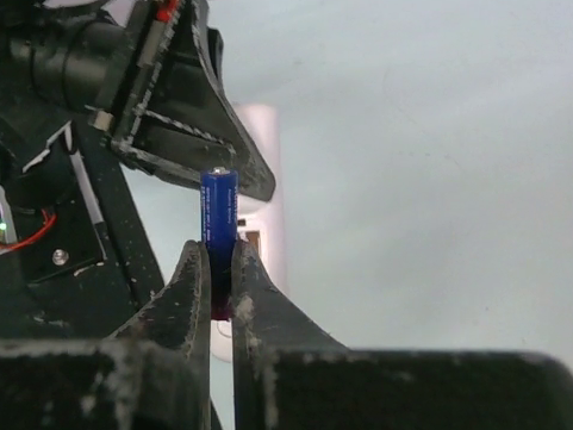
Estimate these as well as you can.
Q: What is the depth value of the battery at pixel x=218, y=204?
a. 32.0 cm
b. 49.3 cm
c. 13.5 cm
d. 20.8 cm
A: c.
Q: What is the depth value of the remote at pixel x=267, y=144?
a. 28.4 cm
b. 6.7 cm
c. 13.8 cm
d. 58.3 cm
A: a.
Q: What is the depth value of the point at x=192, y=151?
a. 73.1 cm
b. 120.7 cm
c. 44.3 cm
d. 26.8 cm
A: d.
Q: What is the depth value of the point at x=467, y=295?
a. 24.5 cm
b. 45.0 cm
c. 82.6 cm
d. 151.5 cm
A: b.
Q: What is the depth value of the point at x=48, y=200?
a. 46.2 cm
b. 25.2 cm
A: a.
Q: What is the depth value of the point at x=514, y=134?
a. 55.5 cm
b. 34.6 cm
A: a.
